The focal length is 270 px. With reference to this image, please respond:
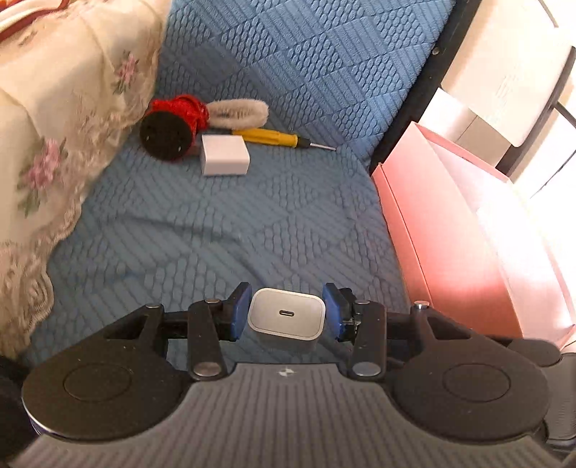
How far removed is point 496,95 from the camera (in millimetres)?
322

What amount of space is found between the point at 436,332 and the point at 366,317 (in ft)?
0.087

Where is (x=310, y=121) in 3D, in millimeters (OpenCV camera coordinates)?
(37, -162, 394)

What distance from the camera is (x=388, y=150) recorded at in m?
0.389

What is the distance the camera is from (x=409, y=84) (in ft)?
1.081

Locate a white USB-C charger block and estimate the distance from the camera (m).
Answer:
(286, 318), 0.125 m

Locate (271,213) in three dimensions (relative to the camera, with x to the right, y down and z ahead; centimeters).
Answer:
(-1.7, -1.5, 30.6)

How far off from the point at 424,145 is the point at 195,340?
343 millimetres

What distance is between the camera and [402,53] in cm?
29.8

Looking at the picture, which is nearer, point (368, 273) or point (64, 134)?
point (64, 134)

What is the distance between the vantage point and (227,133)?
14.31 inches

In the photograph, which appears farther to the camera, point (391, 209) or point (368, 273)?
point (391, 209)

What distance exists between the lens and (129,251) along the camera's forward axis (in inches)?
8.53

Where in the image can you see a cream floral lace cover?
(54,143)

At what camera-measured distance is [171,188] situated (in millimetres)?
278

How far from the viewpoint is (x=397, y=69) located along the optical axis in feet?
1.043

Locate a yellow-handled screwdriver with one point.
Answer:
(273, 138)

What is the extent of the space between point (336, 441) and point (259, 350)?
179mm

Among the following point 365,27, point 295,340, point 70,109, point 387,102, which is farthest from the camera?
point 387,102

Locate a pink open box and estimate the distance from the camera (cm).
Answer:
[449, 230], 25.6 cm

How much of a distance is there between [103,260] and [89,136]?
0.133m
